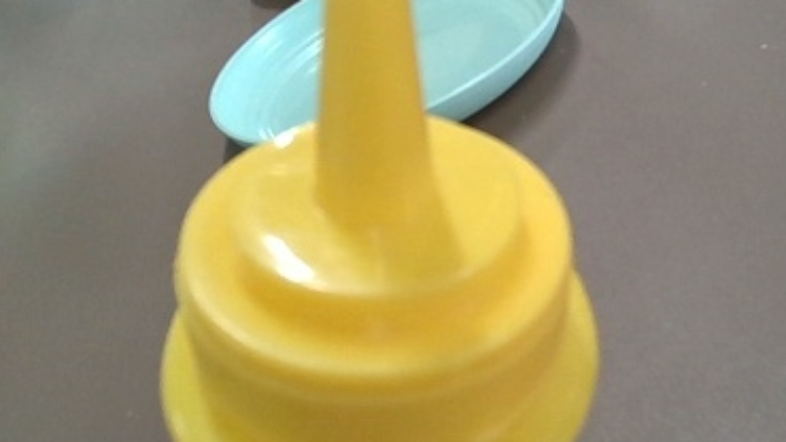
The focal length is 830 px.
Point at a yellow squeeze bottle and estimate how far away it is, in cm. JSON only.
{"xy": [381, 368], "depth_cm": 6.9}
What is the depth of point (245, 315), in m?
0.071
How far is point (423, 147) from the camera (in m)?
0.075
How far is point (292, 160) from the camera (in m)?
0.082
